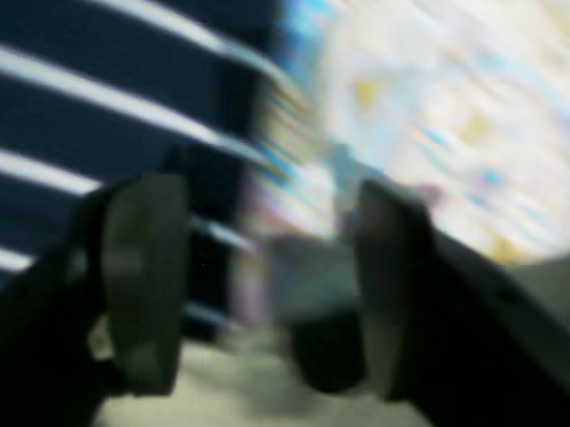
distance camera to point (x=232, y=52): 6 inches
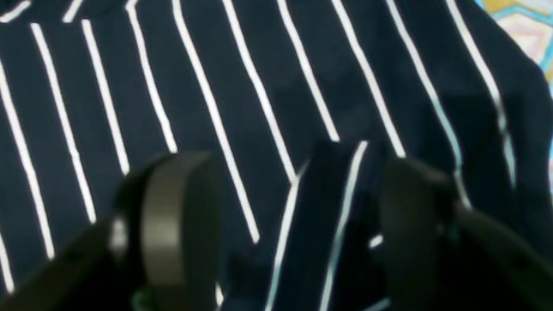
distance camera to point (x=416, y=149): 9 inches
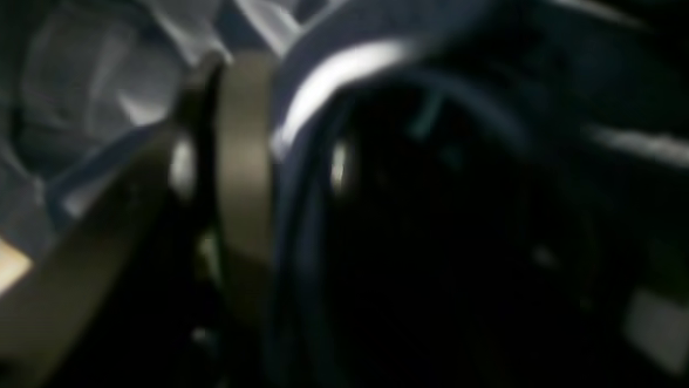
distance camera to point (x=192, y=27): 8 inches
